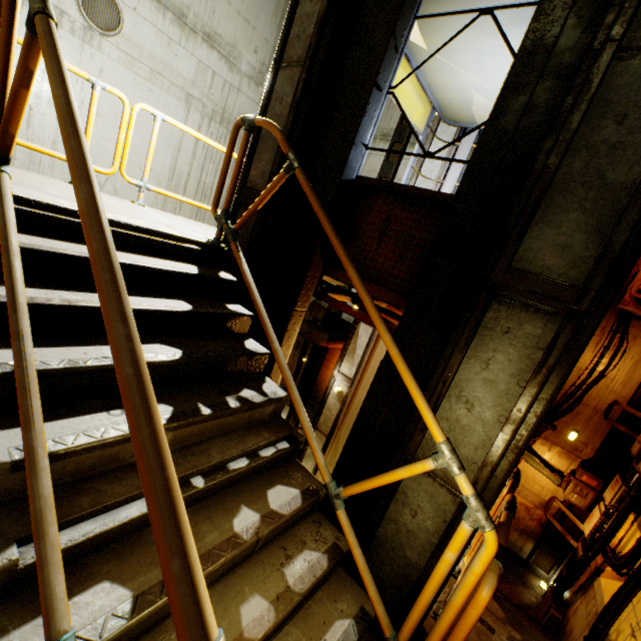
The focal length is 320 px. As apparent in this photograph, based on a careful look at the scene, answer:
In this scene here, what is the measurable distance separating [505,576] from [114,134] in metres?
13.3

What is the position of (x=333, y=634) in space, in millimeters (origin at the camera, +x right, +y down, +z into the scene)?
(84, 2095, 2139)

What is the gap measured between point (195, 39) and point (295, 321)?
847 cm

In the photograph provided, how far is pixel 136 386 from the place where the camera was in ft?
2.88

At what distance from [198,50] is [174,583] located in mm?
10744

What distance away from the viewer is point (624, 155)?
6.18ft

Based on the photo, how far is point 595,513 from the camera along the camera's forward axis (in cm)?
616

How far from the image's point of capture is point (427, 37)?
4.10 meters

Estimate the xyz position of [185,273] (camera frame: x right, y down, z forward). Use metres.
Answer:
(-1.24, -0.43, 2.96)

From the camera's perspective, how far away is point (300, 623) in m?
2.13

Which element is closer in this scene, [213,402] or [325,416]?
[213,402]

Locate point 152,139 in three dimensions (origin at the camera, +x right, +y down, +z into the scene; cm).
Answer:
(-244, -263, 466)

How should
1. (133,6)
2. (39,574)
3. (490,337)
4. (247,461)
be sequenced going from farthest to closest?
(133,6), (247,461), (490,337), (39,574)

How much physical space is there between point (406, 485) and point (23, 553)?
2358mm

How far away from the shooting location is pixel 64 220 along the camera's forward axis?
8.07 ft

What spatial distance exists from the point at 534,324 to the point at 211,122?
9.90 metres

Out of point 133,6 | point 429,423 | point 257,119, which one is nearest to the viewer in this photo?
point 429,423

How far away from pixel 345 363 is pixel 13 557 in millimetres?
6644

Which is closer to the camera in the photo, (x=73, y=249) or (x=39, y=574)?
(x=39, y=574)

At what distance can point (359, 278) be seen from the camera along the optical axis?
2.42 metres

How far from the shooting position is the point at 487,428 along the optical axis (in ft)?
7.46

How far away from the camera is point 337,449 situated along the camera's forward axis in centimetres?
770

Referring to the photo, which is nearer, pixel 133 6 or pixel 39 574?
pixel 39 574
